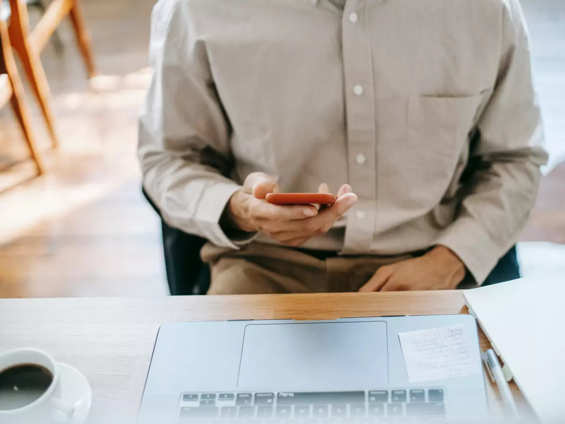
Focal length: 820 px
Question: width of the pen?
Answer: 0.5 inches.

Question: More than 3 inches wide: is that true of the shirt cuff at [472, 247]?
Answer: No.

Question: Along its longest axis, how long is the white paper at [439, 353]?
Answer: 3.4 inches.

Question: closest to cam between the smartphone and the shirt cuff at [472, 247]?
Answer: The smartphone.

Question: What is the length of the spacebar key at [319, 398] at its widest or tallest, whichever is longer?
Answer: 3.8 inches.

